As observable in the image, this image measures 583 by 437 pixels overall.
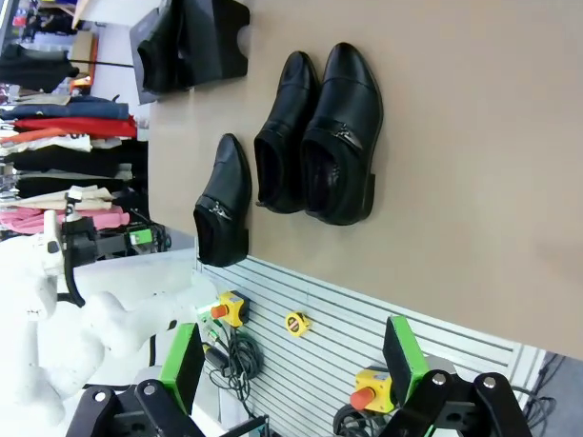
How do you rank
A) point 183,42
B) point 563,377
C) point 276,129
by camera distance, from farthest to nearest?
point 563,377, point 183,42, point 276,129

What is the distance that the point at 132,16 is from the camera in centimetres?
313.9

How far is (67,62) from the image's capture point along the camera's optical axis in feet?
5.056

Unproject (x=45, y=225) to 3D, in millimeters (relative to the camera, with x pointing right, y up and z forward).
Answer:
(-427, -9, 493)

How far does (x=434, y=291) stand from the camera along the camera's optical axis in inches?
17.31

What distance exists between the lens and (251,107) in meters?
0.676

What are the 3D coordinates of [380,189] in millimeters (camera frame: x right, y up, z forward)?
(129, 42, 490)

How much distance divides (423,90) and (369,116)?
0.085 meters

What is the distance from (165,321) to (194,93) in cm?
64.2

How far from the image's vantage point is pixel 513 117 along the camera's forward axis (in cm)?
34.3

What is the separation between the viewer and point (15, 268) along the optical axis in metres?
0.478

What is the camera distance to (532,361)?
44.0cm

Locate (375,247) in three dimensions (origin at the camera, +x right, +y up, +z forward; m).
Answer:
(0.126, -0.042, 0.505)

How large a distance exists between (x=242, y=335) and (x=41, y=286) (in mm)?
612

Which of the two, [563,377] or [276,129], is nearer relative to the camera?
[276,129]

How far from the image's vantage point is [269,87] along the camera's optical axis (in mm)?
633

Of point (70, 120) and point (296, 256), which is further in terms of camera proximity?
point (70, 120)

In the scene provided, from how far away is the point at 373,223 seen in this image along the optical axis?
0.503 metres

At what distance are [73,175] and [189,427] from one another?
75.53 inches

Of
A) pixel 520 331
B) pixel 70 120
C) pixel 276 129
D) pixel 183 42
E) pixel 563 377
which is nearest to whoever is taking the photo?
pixel 520 331

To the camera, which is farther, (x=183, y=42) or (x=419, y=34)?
(x=183, y=42)

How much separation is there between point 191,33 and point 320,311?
0.688 metres

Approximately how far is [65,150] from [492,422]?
6.383 ft
